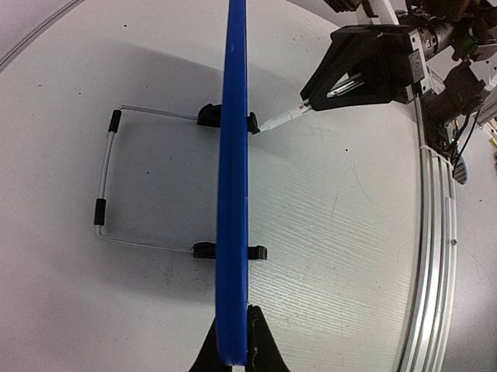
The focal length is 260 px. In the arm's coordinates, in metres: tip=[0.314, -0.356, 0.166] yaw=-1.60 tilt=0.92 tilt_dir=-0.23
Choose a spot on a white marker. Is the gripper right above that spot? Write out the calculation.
White marker: at (304, 108)
Spot straight below the gripper: (201, 304)
Offset right in the image ~ 0.065 m
Offset up in the image ~ 0.154 m
Image right, in the arm's axes = (cos(yaw), sin(yaw)) = (cos(-1.60), sin(-1.60)) = (-0.029, -1.000)
Image up, in the arm's axes = (-sin(yaw), cos(yaw)) = (1.000, -0.029)
Move = offset right * image right + offset up * image up = 0.065 * (-0.029, -1.000) + 0.154 * (1.000, -0.029) = (0.152, -0.069) m
Target = tip + move = (0.314, -0.356) + (0.152, -0.069) = (0.466, -0.425) m
Length of the move = sqrt(0.152**2 + (-0.069)**2) = 0.167 m
Lined up (within 0.02 m)? 0.167 >= 0.02, so no
